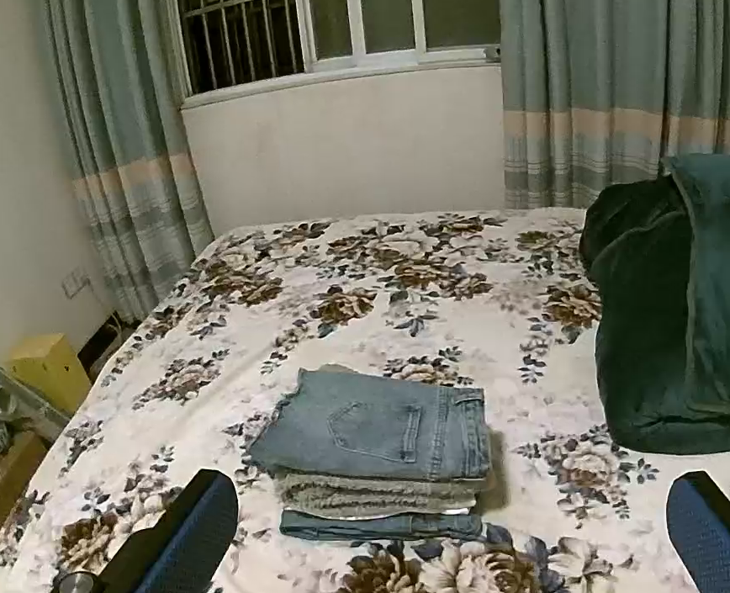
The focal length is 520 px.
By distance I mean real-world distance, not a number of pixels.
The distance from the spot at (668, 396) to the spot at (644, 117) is 1.26 meters.
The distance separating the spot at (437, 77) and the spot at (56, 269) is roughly 1.88 meters.
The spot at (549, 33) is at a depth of 1.51 meters.
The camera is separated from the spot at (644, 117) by 1.58 meters.
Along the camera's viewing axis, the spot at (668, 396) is 0.76 meters out.
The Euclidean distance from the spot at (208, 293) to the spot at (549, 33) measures 1.42 meters.
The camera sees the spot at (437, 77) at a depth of 1.78 meters.
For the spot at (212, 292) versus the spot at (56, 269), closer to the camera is the spot at (212, 292).
